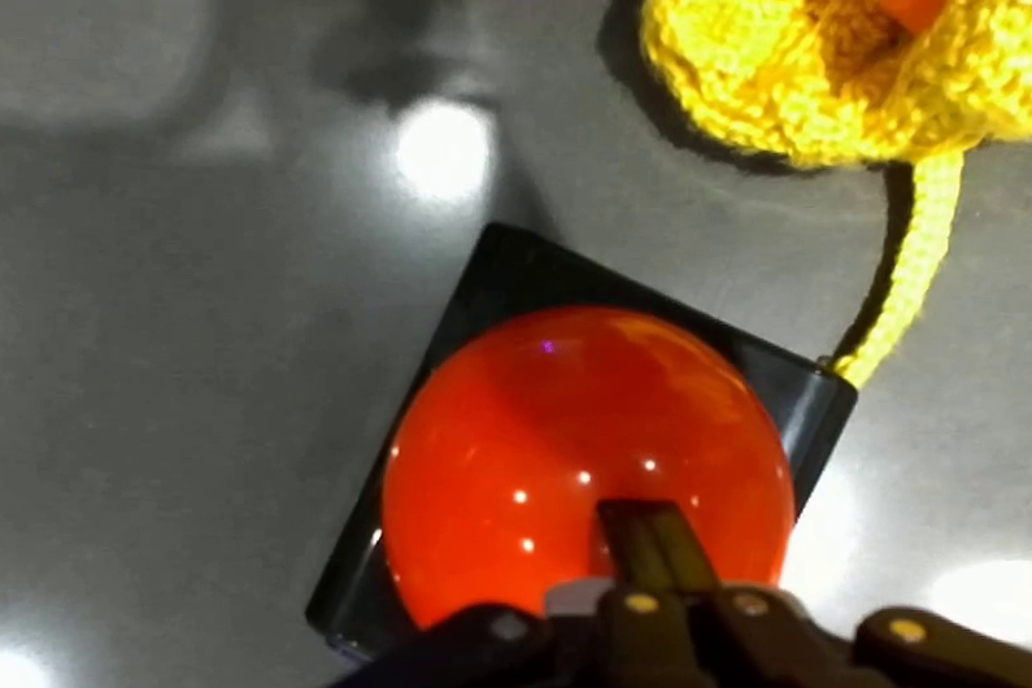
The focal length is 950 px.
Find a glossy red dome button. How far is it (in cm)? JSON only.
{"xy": [584, 410], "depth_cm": 18.4}
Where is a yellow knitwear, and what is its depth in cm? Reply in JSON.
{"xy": [804, 79], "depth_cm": 26.3}
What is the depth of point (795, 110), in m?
0.260
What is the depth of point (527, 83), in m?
0.295
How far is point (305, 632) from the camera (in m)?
0.302
